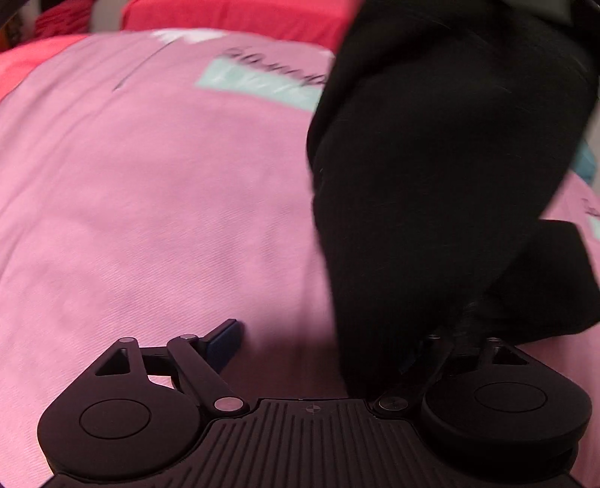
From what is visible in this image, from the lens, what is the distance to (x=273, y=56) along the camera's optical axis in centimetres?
26.2

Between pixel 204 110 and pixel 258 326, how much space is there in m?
0.19

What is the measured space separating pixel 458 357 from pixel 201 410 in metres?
0.08

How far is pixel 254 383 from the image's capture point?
0.14 m

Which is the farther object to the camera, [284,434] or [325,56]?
[325,56]

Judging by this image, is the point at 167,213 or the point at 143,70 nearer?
the point at 167,213

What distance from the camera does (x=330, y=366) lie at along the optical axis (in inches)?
5.88

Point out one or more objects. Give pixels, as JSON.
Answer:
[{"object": "black pants", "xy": [431, 169]}]

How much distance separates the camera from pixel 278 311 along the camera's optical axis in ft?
0.52

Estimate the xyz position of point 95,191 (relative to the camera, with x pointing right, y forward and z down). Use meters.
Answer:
(-0.161, 0.160, -0.047)

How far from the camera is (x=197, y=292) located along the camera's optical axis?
0.15 meters

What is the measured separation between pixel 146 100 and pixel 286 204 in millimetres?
179

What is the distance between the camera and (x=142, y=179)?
0.566ft

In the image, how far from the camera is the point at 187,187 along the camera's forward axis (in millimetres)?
178

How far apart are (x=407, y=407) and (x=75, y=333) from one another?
17.5cm

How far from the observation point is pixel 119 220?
0.16 m

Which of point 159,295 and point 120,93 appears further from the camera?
point 120,93

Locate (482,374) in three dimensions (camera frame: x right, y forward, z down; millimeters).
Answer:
(49, 64, 34)
